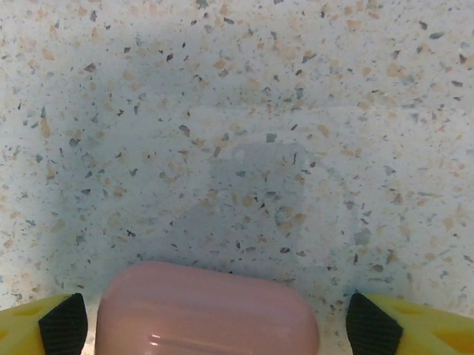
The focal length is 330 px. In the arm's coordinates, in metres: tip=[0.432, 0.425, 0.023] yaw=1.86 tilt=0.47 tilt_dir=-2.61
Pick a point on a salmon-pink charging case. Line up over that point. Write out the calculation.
Salmon-pink charging case: at (206, 328)
Spot straight below the gripper: (215, 311)
Offset right in the picture ≈ -0.001 m
Offset up in the picture ≈ 0.001 m
Picture right, in the arm's axes = (cos(yaw), sin(yaw)) = (cos(1.86), sin(1.86)) = (-0.285, 0.958)
Picture up, in the arm's axes = (-sin(yaw), cos(yaw)) = (-0.958, -0.285)
Move = offset right × picture right + offset up × picture up = -0.001 × (-0.285, 0.958) + 0.001 × (-0.958, -0.285) = (-0.001, -0.001) m
New position = tip + move = (0.432, 0.425) + (-0.001, -0.001) = (0.431, 0.424) m
Length of the move = √((-0.001)² + (-0.001)²) = 0.001 m
Lined up already (within 0.02 m)? 0.001 < 0.02, so yes
